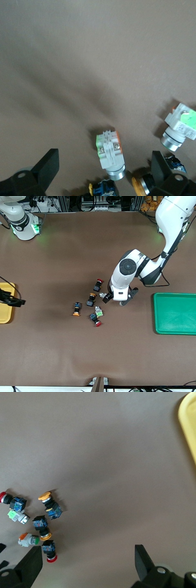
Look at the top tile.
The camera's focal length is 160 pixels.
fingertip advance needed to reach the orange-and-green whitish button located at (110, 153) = 3.1 centimeters
